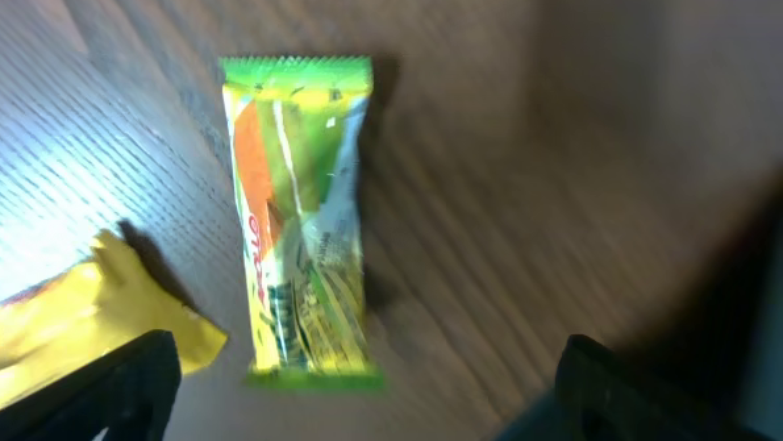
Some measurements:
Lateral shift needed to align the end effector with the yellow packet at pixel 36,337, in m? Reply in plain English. Compared with the fingertips, the yellow packet at pixel 36,337 sits off to the side by 0.108 m to the left.
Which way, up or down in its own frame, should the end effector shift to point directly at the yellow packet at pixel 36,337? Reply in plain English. For pointing at the yellow packet at pixel 36,337, the required vertical shift in gripper coordinates is down.
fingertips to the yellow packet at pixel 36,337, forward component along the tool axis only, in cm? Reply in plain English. Along the tool axis, the yellow packet at pixel 36,337 sits beyond the tool tip by 3.6 cm.
